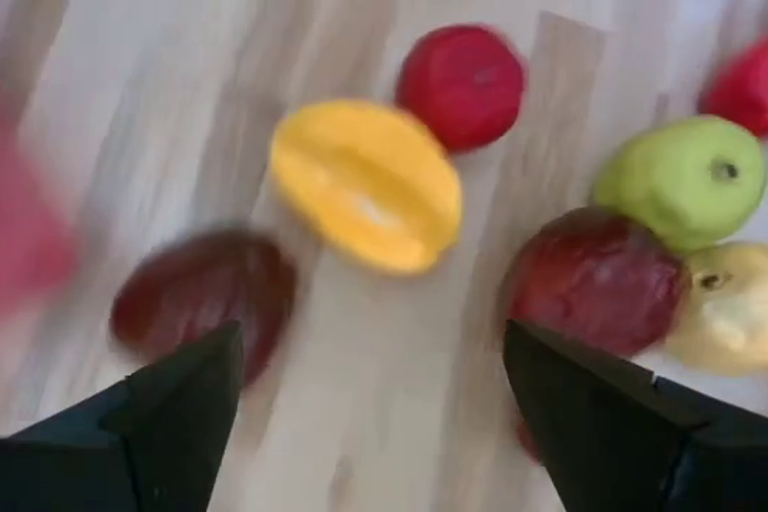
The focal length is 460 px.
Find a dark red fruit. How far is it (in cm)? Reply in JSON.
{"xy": [219, 278], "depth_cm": 19.1}
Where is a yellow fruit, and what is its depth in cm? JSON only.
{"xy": [366, 175], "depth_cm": 21.3}
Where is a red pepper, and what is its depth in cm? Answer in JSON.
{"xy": [748, 98], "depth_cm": 26.3}
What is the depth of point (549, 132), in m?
0.285
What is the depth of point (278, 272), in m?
0.207
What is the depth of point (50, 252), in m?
0.238
